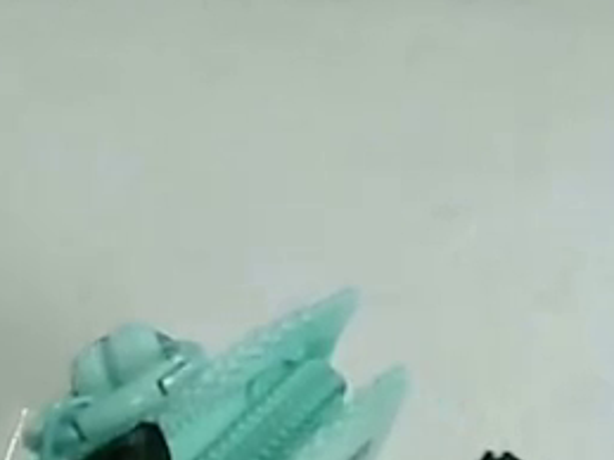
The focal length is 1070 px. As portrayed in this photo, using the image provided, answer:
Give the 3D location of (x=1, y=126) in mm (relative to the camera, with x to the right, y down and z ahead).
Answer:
(-88, -30, 305)

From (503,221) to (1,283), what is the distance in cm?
13.9

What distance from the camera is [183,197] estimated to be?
0.978ft

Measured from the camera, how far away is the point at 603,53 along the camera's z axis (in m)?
0.314

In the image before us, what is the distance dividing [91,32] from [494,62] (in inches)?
4.57

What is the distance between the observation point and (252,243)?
0.964 feet

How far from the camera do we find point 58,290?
0.289 metres

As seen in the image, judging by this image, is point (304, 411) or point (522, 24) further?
point (522, 24)

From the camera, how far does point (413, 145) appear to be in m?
0.304

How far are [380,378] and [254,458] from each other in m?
0.123

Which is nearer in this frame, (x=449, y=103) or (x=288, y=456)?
(x=288, y=456)

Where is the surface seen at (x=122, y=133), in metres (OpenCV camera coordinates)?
(-0.053, -0.027, 0.304)

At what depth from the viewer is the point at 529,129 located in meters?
0.306

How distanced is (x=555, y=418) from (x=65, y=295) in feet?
0.442

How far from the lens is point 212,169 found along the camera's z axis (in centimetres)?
30.1

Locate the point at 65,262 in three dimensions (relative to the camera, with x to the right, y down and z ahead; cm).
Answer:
(-6.7, 0.9, 29.2)

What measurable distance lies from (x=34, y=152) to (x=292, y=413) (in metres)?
0.165

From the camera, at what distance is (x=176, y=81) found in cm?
31.0

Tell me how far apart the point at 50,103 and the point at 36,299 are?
5.9 cm

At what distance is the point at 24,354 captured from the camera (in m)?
0.283
